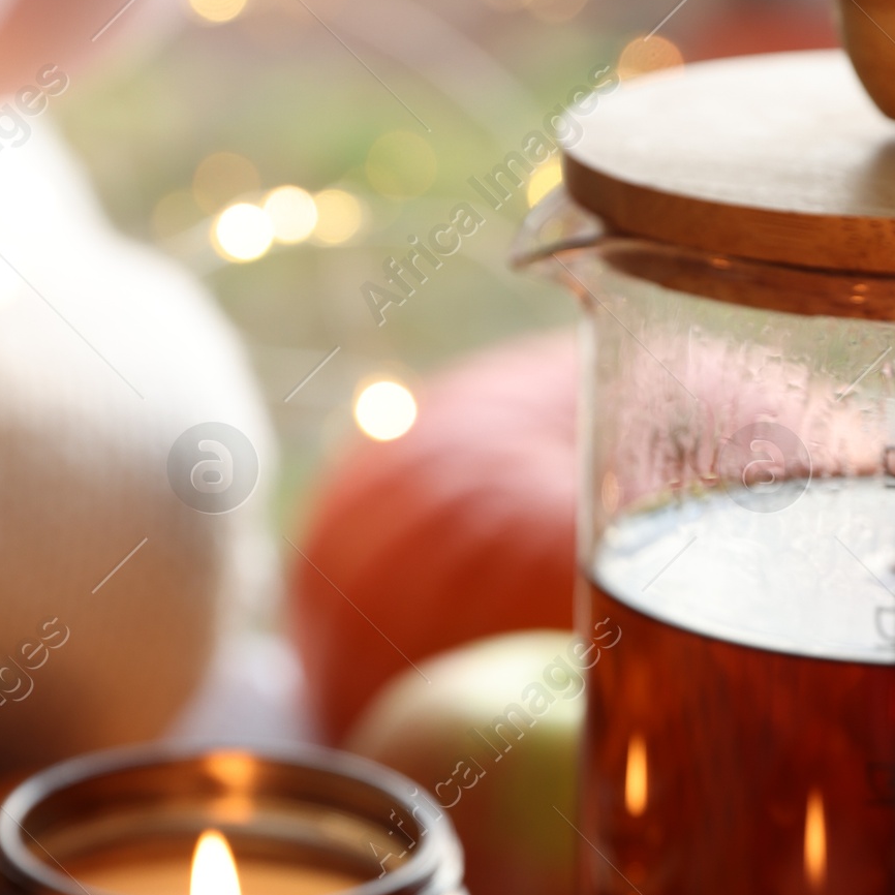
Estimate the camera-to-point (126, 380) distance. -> In camera coordinates, point (126, 380) has a depth of 689 mm.
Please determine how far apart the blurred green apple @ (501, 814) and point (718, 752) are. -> The Euclidean distance from the blurred green apple @ (501, 814) to point (718, 752) measures 123 mm.
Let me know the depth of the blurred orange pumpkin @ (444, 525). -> The blurred orange pumpkin @ (444, 525) has a depth from the camera of 788 mm.
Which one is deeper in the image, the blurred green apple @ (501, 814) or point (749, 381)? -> Of point (749, 381) and the blurred green apple @ (501, 814), the more remote from the camera is the blurred green apple @ (501, 814).
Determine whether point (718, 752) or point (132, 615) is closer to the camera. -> Between point (718, 752) and point (132, 615), the one more in the foreground is point (718, 752).
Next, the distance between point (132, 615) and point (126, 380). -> The straight-line distance between point (132, 615) and point (126, 380) is 41 mm.
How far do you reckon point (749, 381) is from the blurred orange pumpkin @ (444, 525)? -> distance from point (749, 381) to the blurred orange pumpkin @ (444, 525) is roughly 261 mm
